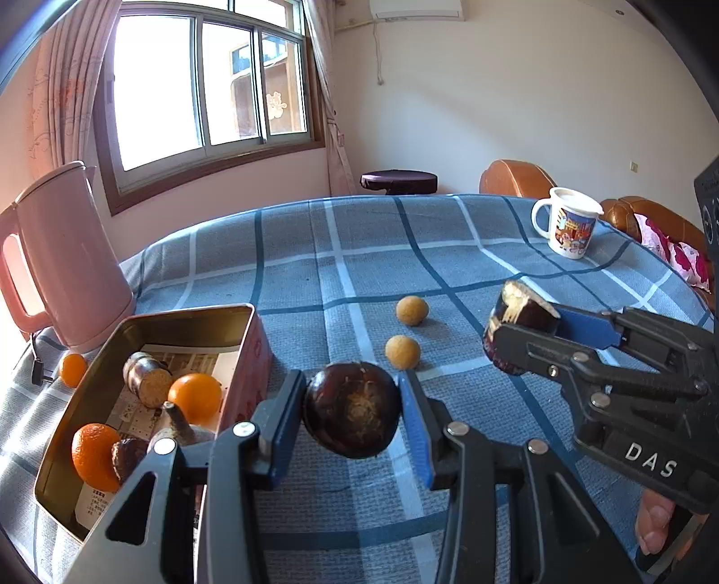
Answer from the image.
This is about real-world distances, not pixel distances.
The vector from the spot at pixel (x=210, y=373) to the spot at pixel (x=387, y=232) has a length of 28 cm.
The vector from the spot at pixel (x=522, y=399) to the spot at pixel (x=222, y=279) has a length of 36 cm.
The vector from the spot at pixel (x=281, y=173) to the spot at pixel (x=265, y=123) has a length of 38 cm.
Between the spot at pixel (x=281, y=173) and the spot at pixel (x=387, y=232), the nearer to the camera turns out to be the spot at pixel (x=387, y=232).
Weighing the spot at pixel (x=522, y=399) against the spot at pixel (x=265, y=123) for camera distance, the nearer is the spot at pixel (x=522, y=399).
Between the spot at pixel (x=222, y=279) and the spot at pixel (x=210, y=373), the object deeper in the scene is the spot at pixel (x=222, y=279).
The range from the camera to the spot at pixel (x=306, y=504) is 12 cm.
